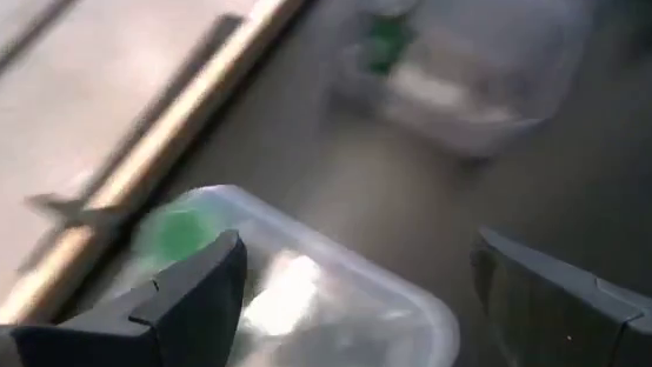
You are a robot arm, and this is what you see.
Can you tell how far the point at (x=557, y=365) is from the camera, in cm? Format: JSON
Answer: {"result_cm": 7.2}
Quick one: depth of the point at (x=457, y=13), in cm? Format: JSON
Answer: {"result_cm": 38.0}
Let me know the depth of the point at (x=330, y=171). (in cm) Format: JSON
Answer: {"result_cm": 35.8}
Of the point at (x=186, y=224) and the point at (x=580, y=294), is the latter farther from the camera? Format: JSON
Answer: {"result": false}
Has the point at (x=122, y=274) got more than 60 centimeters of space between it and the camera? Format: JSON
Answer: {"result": false}
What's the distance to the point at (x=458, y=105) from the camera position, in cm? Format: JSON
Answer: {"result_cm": 38.4}
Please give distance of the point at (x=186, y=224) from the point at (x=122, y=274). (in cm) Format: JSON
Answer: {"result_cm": 14.9}
